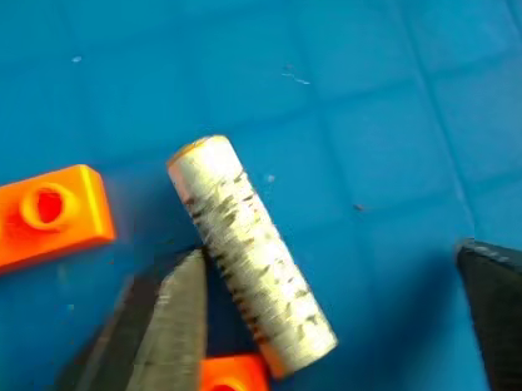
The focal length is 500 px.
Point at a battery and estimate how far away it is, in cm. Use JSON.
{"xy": [250, 255], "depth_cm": 9.4}
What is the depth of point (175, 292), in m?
0.082
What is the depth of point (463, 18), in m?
0.115
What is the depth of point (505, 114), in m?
0.112
